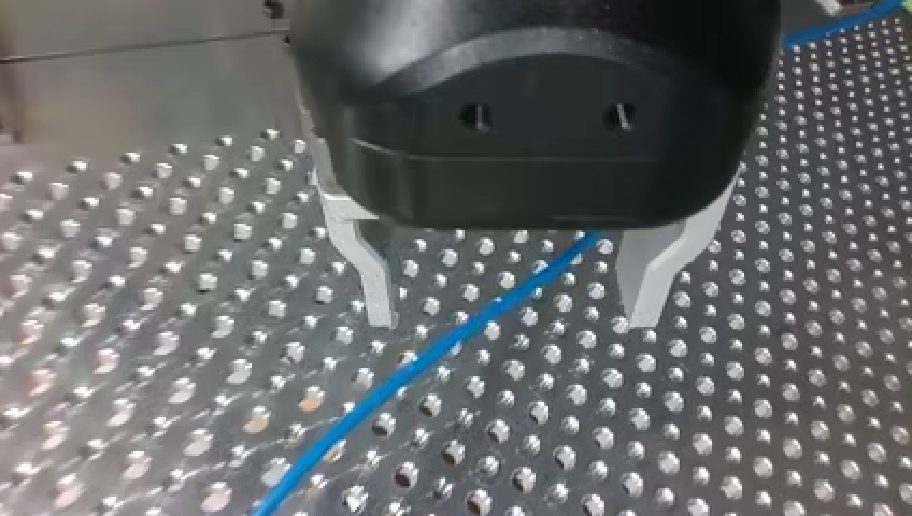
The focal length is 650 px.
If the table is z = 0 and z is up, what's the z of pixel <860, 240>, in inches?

Its height is 0 inches.

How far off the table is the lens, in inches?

It's 9 inches up.

